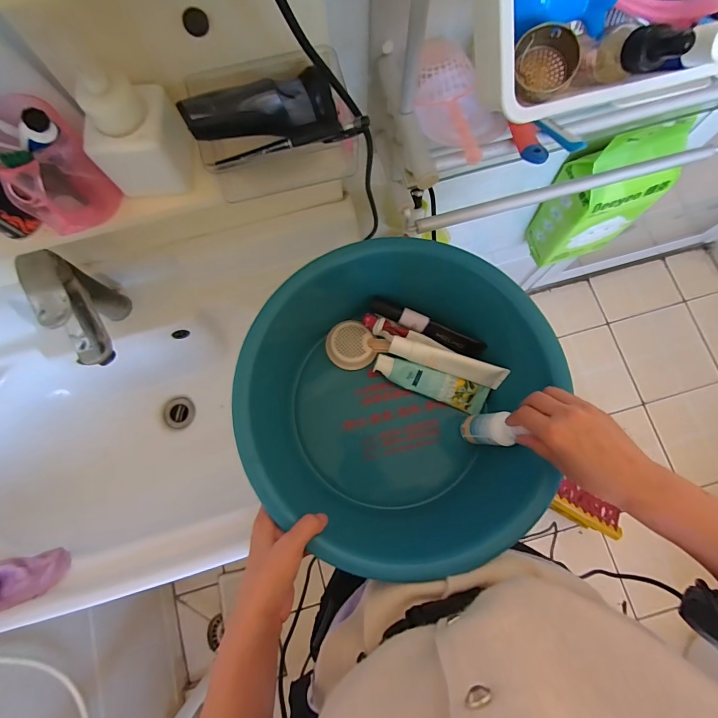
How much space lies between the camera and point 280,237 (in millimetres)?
606

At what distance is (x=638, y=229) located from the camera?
1.444m

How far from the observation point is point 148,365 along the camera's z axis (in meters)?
0.712

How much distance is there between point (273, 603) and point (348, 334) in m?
0.336

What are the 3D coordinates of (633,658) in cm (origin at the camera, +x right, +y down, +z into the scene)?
(16.1, 17.6, 22.4)

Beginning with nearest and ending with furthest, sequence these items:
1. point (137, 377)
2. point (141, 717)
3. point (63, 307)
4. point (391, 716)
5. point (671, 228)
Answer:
1. point (391, 716)
2. point (63, 307)
3. point (137, 377)
4. point (141, 717)
5. point (671, 228)

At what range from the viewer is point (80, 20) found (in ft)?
0.907

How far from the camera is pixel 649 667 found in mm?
217

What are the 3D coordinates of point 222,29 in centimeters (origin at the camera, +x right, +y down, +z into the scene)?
(-11.7, -28.3, 32.8)

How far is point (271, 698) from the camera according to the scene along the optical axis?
0.329 m

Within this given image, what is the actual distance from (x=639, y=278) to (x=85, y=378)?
1.817m

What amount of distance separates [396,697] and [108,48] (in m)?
0.507

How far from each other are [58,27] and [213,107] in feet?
0.349

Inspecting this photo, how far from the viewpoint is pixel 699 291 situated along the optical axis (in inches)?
58.04

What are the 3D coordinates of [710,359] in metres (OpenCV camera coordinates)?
(1.327, 0.001, 1.443)

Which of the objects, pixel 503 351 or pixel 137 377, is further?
pixel 137 377

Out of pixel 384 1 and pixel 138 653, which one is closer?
pixel 384 1

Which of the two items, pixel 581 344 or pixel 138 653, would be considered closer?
pixel 138 653

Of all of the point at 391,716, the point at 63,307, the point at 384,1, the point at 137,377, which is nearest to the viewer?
the point at 391,716

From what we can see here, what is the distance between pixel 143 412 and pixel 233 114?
58.3 centimetres

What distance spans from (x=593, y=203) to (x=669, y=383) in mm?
1113

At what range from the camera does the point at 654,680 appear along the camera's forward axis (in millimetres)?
210

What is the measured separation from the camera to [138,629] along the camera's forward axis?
1.078 m
